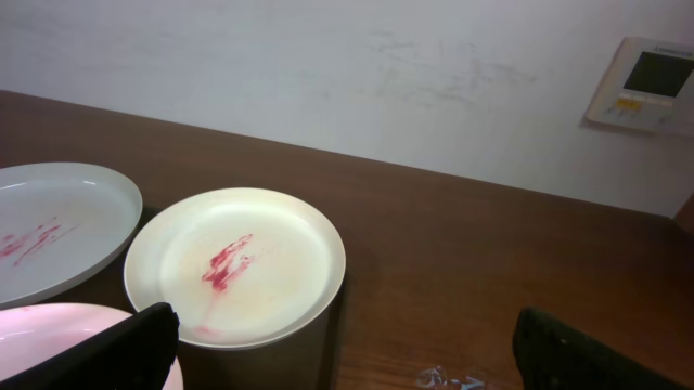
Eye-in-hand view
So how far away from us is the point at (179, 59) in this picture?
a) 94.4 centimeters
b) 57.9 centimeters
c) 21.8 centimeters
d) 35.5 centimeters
b
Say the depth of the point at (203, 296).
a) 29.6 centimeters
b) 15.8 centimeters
a
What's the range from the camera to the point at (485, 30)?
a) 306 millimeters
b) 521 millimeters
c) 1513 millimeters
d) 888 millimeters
b
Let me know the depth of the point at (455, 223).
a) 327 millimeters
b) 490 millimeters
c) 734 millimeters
b
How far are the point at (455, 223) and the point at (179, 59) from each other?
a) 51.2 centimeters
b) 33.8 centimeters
a
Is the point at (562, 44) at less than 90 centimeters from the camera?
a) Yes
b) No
a
